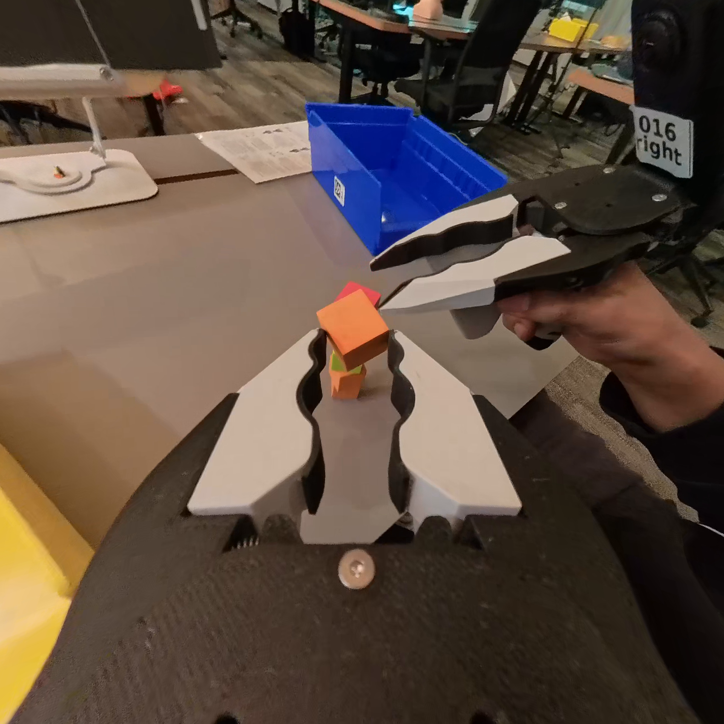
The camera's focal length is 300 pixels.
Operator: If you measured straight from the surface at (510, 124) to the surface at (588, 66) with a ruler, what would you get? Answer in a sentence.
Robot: The segment joining the surface at (510, 124) and the surface at (588, 66) has a length of 84.1 centimeters.
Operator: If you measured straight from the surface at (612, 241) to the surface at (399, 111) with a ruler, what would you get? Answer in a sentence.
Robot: The segment joining the surface at (612, 241) and the surface at (399, 111) has a length of 58.0 centimeters.
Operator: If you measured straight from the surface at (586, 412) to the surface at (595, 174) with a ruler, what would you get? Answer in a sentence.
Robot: The segment joining the surface at (586, 412) and the surface at (595, 174) has a length of 127.9 centimeters.
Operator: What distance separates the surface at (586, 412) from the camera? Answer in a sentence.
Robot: The surface at (586, 412) lies at roughly 118.0 centimeters from the camera.
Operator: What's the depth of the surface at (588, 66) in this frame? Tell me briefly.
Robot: The surface at (588, 66) is at a depth of 313.9 centimeters.
